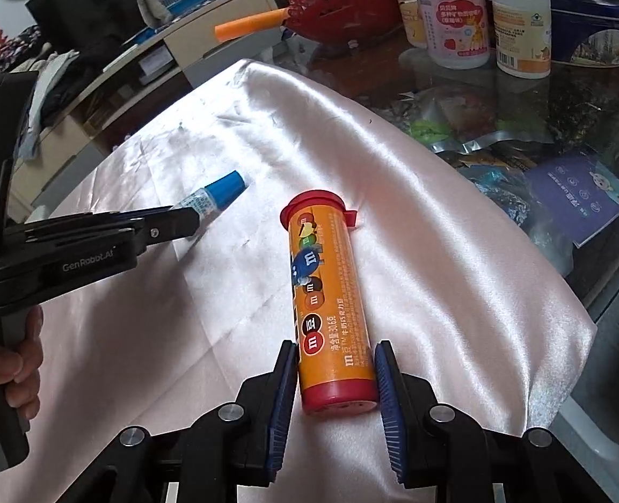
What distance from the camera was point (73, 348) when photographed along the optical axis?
0.209m

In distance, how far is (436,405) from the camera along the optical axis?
7.7 centimetres

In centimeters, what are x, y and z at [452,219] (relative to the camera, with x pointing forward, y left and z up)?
(13.1, -6.0, 1.4)

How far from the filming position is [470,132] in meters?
0.317

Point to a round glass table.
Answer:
[618, 144]

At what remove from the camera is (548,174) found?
0.285 m

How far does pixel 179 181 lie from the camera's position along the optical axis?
0.897ft

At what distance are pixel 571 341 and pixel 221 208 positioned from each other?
0.710 feet

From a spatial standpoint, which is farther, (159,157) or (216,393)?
(159,157)

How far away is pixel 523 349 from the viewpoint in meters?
0.099

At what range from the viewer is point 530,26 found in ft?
0.551

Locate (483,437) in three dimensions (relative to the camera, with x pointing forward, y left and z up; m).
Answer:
(0.060, -0.040, -0.043)

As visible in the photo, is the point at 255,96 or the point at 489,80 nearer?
the point at 489,80

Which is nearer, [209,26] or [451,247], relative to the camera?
[451,247]

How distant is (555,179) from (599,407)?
0.354 m

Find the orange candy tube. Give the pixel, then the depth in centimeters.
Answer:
(327, 305), 11.6 centimeters

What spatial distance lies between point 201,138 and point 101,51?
4.539ft

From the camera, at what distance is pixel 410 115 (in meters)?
0.325

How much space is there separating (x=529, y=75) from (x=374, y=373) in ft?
0.884
